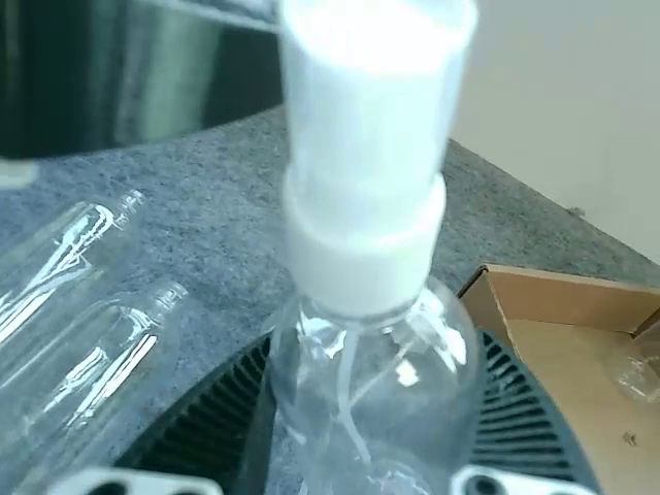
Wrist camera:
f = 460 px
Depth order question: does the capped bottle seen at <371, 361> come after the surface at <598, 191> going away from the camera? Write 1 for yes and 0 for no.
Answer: 0
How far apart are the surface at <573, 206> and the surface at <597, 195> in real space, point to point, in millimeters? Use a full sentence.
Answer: Going straight from the surface at <573, 206> to the surface at <597, 195> covers 22 millimeters.
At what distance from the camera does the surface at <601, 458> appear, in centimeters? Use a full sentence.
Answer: From where the picture was taken, the surface at <601, 458> is about 24.7 centimeters away.
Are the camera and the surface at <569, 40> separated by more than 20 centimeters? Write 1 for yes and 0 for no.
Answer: 1
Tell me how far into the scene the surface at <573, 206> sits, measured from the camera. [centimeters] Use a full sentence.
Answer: The distance between the lens and the surface at <573, 206> is 43.1 centimeters.
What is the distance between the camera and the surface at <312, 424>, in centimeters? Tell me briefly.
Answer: The surface at <312, 424> is at a depth of 9.7 centimeters.
